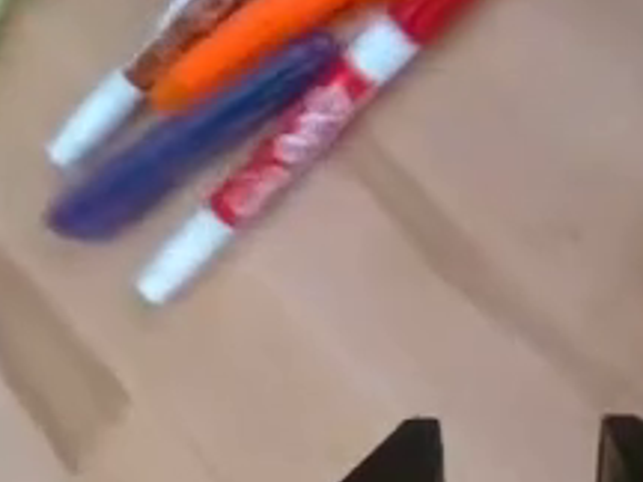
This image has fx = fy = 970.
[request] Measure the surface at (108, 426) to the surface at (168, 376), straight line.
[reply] 2.4 cm.
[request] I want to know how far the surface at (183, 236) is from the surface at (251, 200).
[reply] 2.1 cm.
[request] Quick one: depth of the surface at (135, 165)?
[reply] 23.6 cm.
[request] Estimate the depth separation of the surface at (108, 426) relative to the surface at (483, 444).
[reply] 5.1 cm.
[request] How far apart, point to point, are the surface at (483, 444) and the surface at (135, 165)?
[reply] 10.5 cm.
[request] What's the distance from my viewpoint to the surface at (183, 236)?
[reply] 23.4 cm.
